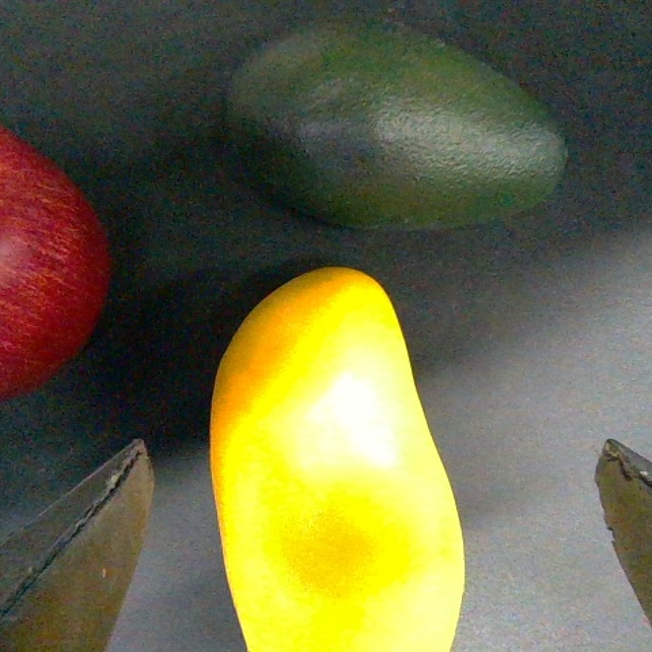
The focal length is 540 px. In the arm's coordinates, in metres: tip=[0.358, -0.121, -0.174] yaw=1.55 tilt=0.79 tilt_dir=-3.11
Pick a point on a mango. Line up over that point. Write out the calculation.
Mango: at (333, 476)
Spot straight below the gripper: (358, 458)
Error right in the picture ≈ -0.006 m
Error up in the picture ≈ -0.004 m
Picture right, in the arm's axes = (cos(yaw), sin(yaw)) = (cos(1.55), sin(1.55)) = (0.021, 1.000)
Picture up, in the arm's axes = (-sin(yaw), cos(yaw)) = (-1.000, 0.021)
Move = error right · picture right + error up · picture up = -0.006 · (0.021, 1.000) + (-0.004) · (-1.000, 0.021) = (0.004, -0.006) m
Target = tip + move = (0.358, -0.121) + (0.004, -0.006) = (0.362, -0.127) m
Distance to move = √(0.004² + (-0.006)²) = 0.007 m
Lined up to begin with (within 0.02 m)? 0.007 < 0.02, so yes
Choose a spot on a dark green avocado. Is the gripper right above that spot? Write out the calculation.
Dark green avocado: at (401, 122)
Spot straight below the gripper: (358, 458)
Error right in the picture ≈ 0.010 m
Error up in the picture ≈ 0.082 m
Picture right, in the arm's axes = (cos(yaw), sin(yaw)) = (cos(1.55), sin(1.55)) = (0.021, 1.000)
Picture up, in the arm's axes = (-sin(yaw), cos(yaw)) = (-1.000, 0.021)
Move = error right · picture right + error up · picture up = 0.010 · (0.021, 1.000) + 0.082 · (-1.000, 0.021) = (-0.082, 0.012) m
Target = tip + move = (0.358, -0.121) + (-0.082, 0.012) = (0.276, -0.109) m
Distance to move = √((-0.082)² + 0.012²) = 0.083 m
Lined up (within 0.02 m)? 0.083 ≥ 0.02, so no
